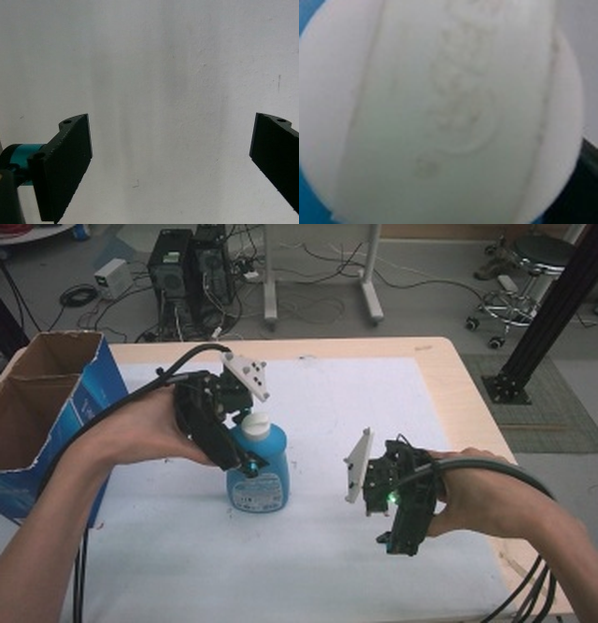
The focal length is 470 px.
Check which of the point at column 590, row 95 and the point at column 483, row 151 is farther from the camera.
the point at column 590, row 95
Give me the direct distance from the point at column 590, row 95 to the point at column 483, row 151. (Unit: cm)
About 21.5 centimeters.
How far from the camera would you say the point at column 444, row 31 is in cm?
Looks like 6.2 centimeters.
